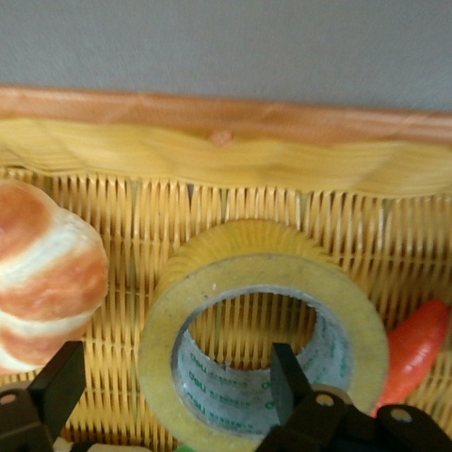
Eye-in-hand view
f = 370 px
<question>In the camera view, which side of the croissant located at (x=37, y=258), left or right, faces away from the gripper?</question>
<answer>Left</answer>
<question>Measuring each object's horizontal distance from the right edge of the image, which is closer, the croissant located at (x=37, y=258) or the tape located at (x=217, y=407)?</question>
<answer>The tape</answer>
